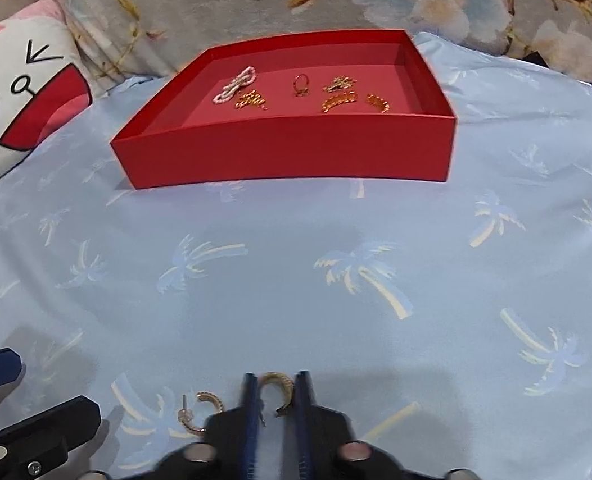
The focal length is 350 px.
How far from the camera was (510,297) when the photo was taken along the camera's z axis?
0.470 feet

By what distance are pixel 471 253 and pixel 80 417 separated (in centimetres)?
19.4

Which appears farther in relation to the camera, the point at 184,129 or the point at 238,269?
the point at 184,129

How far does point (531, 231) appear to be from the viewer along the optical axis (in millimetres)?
175

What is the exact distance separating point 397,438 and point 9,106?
0.64 metres

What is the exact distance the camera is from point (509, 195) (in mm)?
203

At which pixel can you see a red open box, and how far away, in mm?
[288, 159], 226 mm

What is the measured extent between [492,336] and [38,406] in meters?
0.22

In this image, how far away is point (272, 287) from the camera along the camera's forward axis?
6.50 inches

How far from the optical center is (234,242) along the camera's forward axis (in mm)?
194

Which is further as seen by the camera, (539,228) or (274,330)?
(539,228)

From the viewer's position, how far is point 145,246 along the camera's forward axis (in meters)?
0.20

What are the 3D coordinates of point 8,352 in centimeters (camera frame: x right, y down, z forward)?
(-14.8, 5.0, 12.7)

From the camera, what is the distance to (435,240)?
0.584 ft

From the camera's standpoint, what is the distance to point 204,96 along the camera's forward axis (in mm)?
381

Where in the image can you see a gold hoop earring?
(284, 384)

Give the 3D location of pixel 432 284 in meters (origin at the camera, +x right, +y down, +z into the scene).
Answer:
(0.065, 0.019, 0.155)

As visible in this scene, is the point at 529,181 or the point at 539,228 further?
the point at 529,181

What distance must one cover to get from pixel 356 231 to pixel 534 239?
10.9cm
